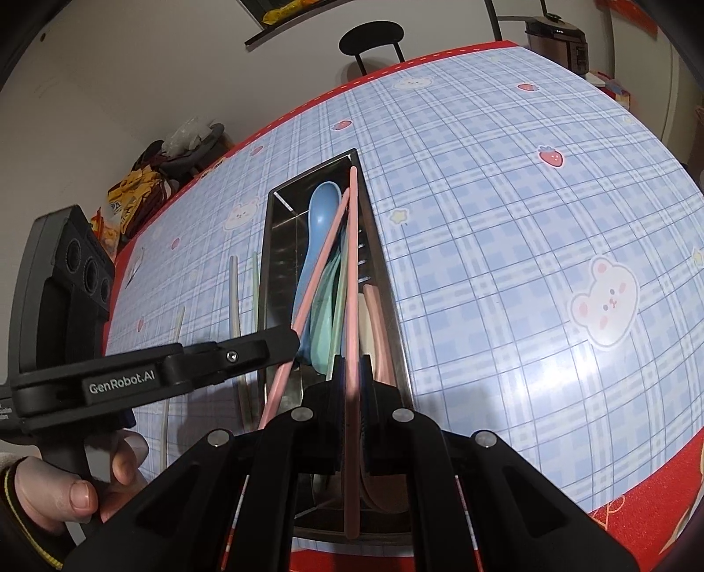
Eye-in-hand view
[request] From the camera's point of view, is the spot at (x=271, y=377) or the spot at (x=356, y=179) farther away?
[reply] the spot at (x=356, y=179)
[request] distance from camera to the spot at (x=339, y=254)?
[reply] approximately 187 millimetres
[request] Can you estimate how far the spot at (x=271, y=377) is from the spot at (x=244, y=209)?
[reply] approximately 258 millimetres
